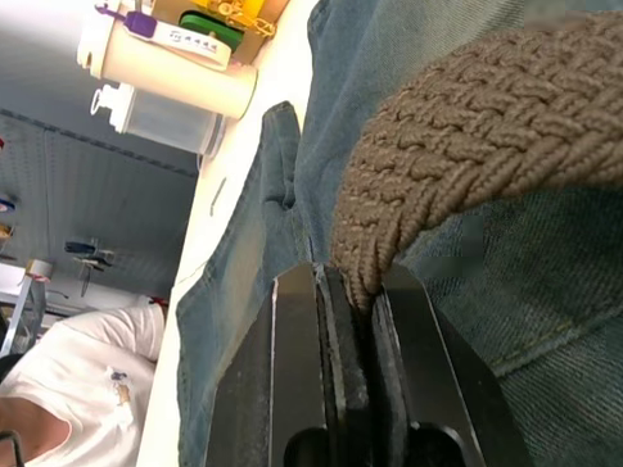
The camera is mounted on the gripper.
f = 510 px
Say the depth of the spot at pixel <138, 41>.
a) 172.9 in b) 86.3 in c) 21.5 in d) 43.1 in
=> c)
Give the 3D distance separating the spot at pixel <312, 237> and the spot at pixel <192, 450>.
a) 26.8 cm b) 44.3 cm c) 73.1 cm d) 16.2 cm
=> a)
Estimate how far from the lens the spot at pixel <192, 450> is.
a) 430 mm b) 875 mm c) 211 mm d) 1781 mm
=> a)
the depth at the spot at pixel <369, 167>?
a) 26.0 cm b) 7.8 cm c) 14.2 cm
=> b)
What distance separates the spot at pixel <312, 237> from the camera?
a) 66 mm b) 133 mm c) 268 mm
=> c)
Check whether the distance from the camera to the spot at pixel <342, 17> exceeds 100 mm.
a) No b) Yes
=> b)
